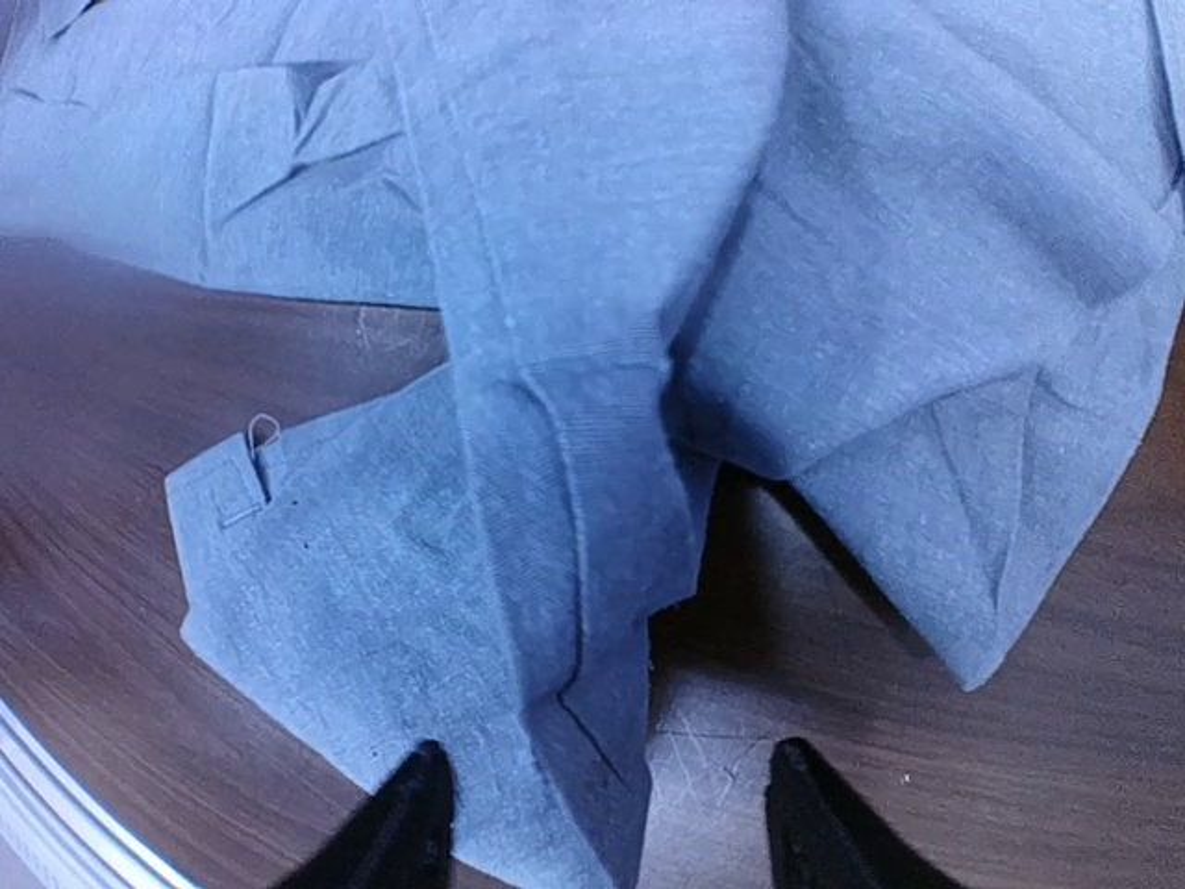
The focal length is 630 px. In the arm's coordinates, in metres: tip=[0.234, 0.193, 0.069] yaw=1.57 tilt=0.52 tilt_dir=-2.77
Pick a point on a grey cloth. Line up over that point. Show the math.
Grey cloth: at (871, 260)
Going straight down, the gripper lands at: (661, 672)
Gap right in the image ≈ 0.049 m
Gap up in the image ≈ 0.091 m
Image right, in the arm's axes = (cos(yaw), sin(yaw)) = (cos(1.57), sin(1.57)) = (0.001, 1.000)
Image up, in the arm's axes = (-sin(yaw), cos(yaw)) = (-1.000, 0.001)
Move = gap right × image right + gap up × image up = 0.049 × (0.001, 1.000) + 0.091 × (-1.000, 0.001) = (-0.091, 0.049) m
Goal = tip + move = (0.234, 0.193) + (-0.091, 0.049) = (0.143, 0.242) m
Distance to move = √((-0.091)² + 0.049²) = 0.103 m
Already lined up (within 0.02 m)? 0.103 ≥ 0.02, so no
